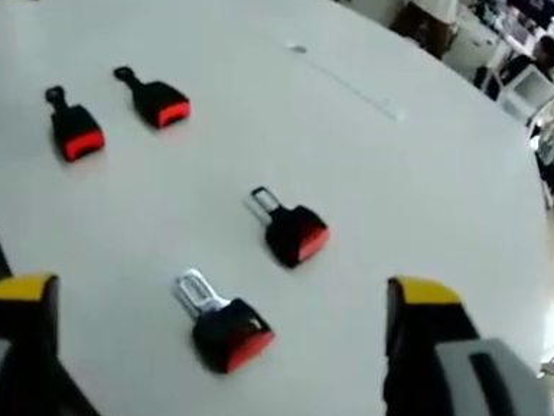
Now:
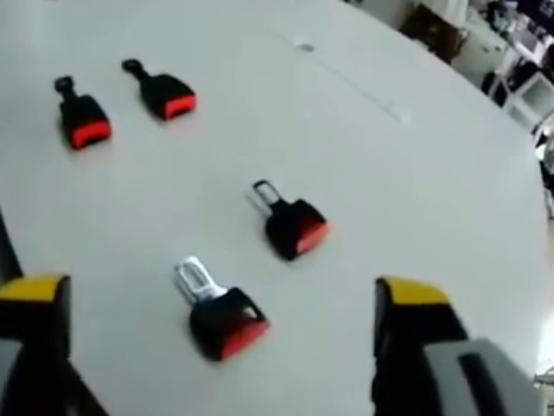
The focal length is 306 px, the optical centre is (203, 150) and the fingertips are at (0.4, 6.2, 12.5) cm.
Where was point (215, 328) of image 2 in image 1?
[220, 341]
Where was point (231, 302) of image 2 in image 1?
[235, 314]
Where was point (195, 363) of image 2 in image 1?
[199, 376]
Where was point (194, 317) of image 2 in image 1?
[197, 330]
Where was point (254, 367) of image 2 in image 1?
[260, 377]
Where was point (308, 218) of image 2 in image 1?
[308, 225]
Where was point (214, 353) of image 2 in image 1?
[219, 366]
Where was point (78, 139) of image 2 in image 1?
[71, 150]
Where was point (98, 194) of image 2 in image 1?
[93, 206]
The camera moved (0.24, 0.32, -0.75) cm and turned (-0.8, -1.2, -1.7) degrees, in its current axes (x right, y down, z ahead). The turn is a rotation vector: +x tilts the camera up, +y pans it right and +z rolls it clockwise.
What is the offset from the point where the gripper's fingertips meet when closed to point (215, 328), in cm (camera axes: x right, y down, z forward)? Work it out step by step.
In image 1: (220, 341)
Lens distortion: too large to triangulate
Depth by eye ≈ 19.9 cm
Right of the camera ≈ 0.9 cm
Down from the camera ≈ 13.1 cm
Offset = (right, down, depth) - fingertips = (0.9, 13.1, 19.9) - (0.4, 6.2, 12.5) = (0.5, 6.9, 7.4) cm
Between the fingers? no
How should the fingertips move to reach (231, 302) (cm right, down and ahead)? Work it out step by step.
In image 1: (235, 314)
Lens distortion: too large to triangulate
Depth by eye ≈ 21.4 cm
Right of the camera ≈ 2.2 cm
Down from the camera ≈ 11.7 cm
Offset = (right, down, depth) - fingertips = (2.2, 11.7, 21.4) - (0.4, 6.2, 12.5) = (1.8, 5.5, 8.9) cm
Between the fingers? no
